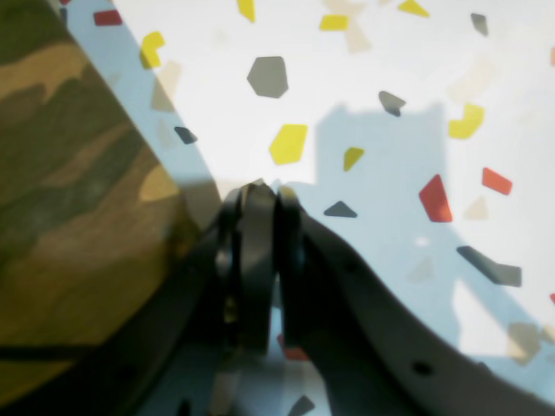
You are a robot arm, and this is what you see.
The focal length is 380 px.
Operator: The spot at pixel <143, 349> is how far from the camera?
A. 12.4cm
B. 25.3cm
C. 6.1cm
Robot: C.
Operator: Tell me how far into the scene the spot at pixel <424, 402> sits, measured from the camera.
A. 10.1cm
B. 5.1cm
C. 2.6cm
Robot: B.
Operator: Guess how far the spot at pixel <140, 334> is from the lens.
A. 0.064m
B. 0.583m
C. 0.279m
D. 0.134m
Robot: A.
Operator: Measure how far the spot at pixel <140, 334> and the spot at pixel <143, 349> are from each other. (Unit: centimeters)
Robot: 0.4cm
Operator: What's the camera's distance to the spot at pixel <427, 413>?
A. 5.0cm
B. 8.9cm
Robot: A.
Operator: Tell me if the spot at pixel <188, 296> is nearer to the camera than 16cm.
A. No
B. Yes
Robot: B.
